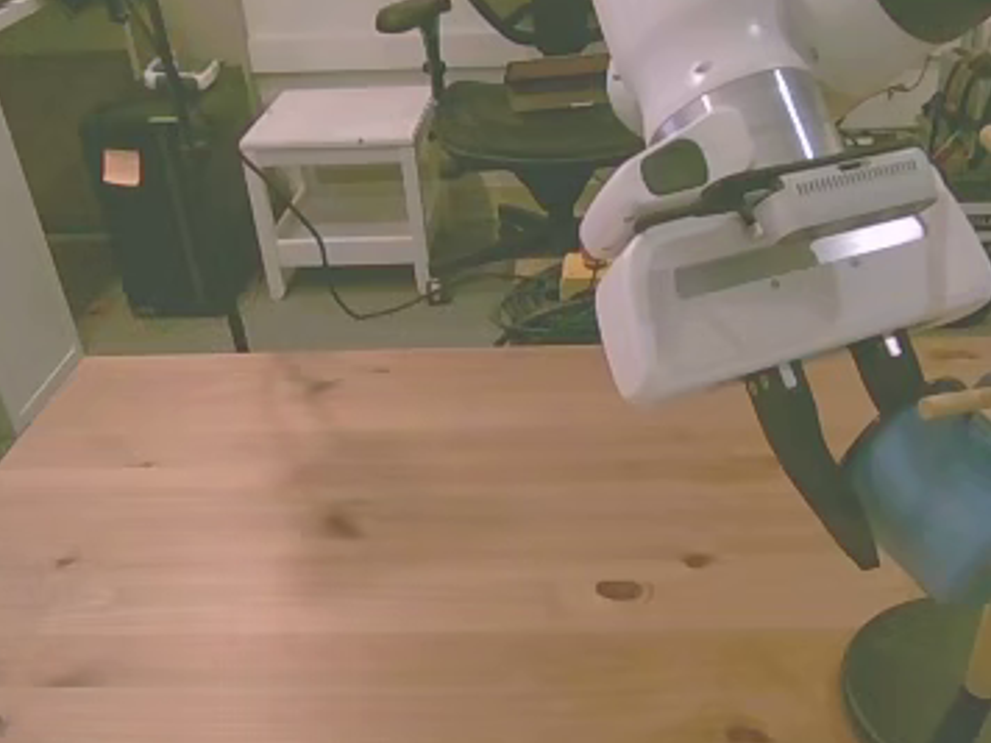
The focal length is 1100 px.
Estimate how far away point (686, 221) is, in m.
0.488
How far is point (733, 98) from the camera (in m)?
0.497
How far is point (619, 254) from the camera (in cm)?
48.0
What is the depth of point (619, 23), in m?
0.529
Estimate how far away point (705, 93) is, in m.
0.501
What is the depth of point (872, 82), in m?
0.569
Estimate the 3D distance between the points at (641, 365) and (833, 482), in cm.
10.3
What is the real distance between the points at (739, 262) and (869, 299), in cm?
6.6
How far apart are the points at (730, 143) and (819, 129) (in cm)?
4.6
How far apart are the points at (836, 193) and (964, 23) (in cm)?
10.3
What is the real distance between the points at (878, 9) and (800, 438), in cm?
21.2
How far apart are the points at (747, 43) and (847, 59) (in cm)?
7.6
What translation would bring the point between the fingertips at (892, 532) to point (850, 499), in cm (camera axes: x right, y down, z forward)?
-2.3, -1.6, -1.4
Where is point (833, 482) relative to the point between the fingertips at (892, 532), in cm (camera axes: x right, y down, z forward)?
-3.0, -2.4, -1.4
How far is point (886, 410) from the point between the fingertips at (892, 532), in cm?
5.8
